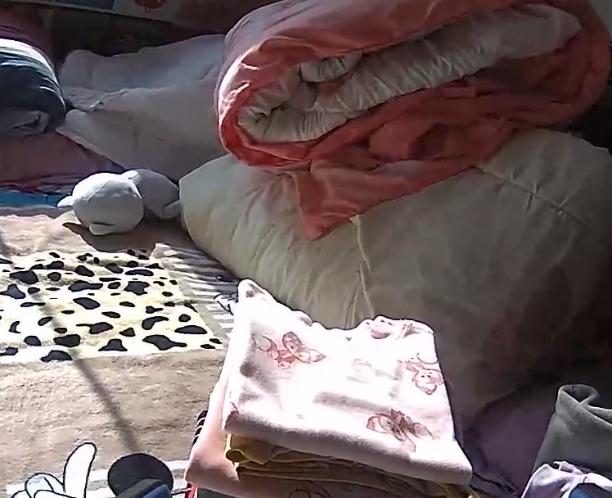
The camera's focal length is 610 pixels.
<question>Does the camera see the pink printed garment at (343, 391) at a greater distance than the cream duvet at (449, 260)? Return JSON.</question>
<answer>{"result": false}</answer>
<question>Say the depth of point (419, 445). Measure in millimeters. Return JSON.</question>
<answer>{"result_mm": 395}</answer>
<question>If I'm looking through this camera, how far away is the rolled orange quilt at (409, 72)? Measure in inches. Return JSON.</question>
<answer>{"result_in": 31.3}</answer>
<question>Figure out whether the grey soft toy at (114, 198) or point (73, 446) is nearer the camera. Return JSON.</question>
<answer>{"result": "point (73, 446)"}</answer>
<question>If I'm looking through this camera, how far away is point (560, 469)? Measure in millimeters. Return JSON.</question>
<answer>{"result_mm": 483}</answer>
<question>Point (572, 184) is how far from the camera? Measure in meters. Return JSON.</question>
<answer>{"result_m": 0.713}</answer>
